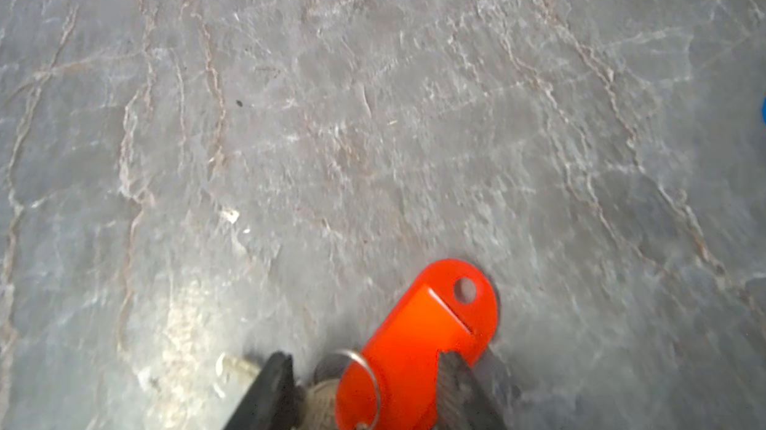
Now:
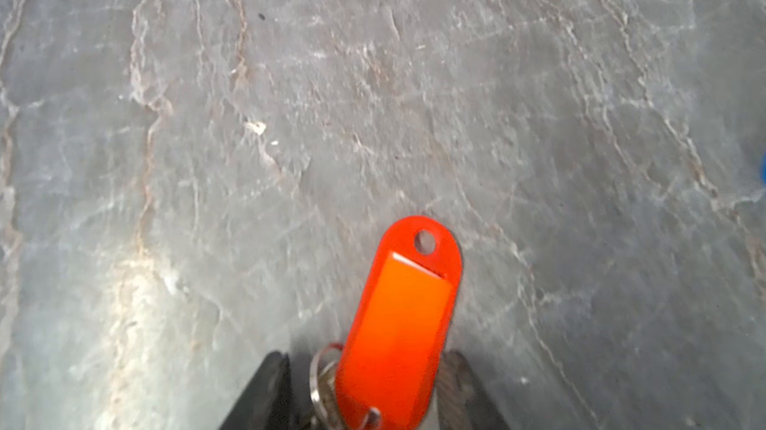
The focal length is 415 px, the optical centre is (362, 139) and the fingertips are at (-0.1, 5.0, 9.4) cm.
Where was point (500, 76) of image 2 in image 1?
[474, 148]
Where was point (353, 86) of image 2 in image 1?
[324, 168]
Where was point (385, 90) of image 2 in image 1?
[355, 170]
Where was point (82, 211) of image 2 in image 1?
[70, 306]
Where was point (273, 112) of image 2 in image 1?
[246, 199]
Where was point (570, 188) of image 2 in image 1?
[550, 269]
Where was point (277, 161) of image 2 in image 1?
[248, 249]
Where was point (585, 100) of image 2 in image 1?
[566, 169]
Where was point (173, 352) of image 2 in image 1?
out of view
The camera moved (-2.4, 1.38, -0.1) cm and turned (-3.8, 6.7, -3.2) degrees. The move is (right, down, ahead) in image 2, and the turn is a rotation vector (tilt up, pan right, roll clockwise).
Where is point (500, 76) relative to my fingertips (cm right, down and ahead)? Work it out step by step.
In image 1: (474, 148)
Lens distortion: small
Corrected for the turn = (474, 148) rotated by (3.8, -6.7, 3.2) degrees = (423, 125)
Parallax in x = 423 - 500 = -77 px
Pixels from centre = 423 - 362 = 61 px
Depth = (focal length * move right - pixels from centre * move ahead) / parallax = (415 * (-2.4) - 61 * (-0.1)) / (-77) = (-996 - (-6.1)) / (-77) = -989.9 / (-77) = 12.9 cm
Right of the camera ≈ 4.3 cm
Down from the camera ≈ -1.8 cm
From the fingertips = (right, down, depth) - fingertips = (4.3, -1.8, 12.9) - (-0.1, 5.0, 9.4) = (4.4, -6.8, 3.5) cm
Between the fingers? no
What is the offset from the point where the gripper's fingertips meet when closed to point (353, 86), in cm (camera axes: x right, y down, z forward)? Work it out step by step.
In image 1: (324, 168)
Lens distortion: small
Corrected for the turn = (324, 168) rotated by (3.8, -6.7, 3.2) degrees = (274, 137)
Parallax in x = 274 - 353 = -79 px
Pixels from centre = 274 - 362 = -88 px
Depth = (focal length * move right - pixels from centre * move ahead) / parallax = (415 * (-2.4) - (-88) * (-0.1)) / (-79) = (-996 - 8.8) / (-79) = -1004.8 / (-79) = 12.7 cm
Right of the camera = (x - centre x) * depth / focal length = (353 - 362) * 12.7 / 415 = -0.3 cm
Down from the camera = (y - centre y) * depth / focal length = (86 - 139) * 12.7 / 415 = -1.6 cm
From the fingertips = (right, down, depth) - fingertips = (-0.3, -1.6, 12.7) - (-0.1, 5.0, 9.4) = (-0.2, -6.6, 3.3) cm
Between the fingers? no
